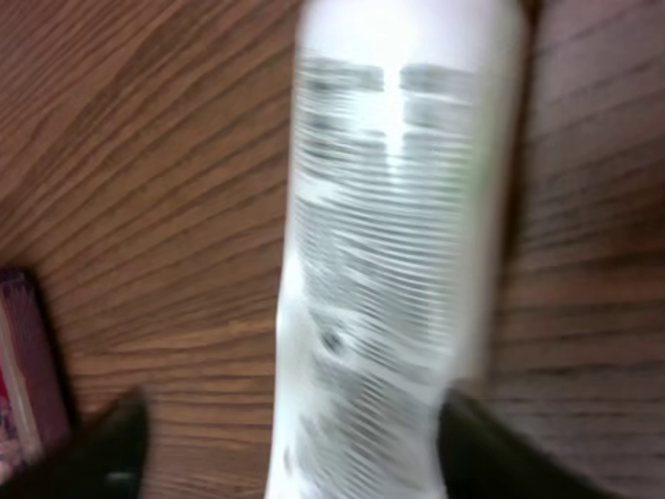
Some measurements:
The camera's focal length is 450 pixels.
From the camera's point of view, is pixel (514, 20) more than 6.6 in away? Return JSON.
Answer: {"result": false}
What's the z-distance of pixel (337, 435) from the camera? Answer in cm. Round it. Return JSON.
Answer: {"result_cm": 15}
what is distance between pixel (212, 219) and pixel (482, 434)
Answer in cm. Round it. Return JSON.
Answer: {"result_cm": 13}
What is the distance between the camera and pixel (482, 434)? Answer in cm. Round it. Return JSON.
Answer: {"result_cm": 8}
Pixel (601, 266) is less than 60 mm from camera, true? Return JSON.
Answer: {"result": false}
